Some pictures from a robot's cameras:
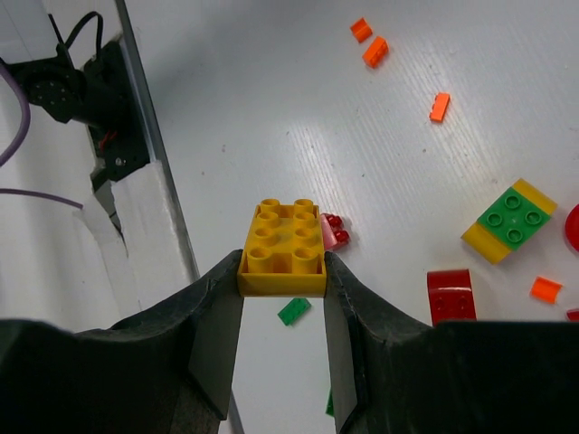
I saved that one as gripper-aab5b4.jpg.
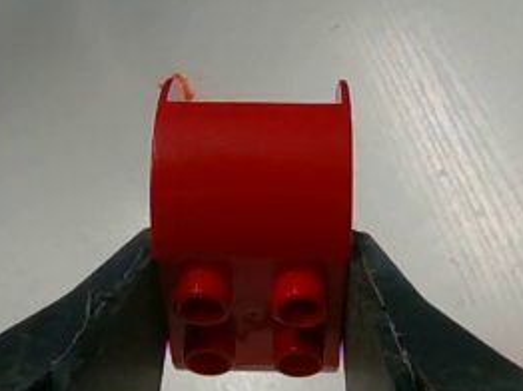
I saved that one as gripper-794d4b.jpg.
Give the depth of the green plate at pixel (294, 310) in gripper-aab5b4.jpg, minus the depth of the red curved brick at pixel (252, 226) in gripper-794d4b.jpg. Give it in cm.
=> 23.2 cm
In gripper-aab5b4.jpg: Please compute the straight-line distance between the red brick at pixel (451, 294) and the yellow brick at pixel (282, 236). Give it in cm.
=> 18.0 cm
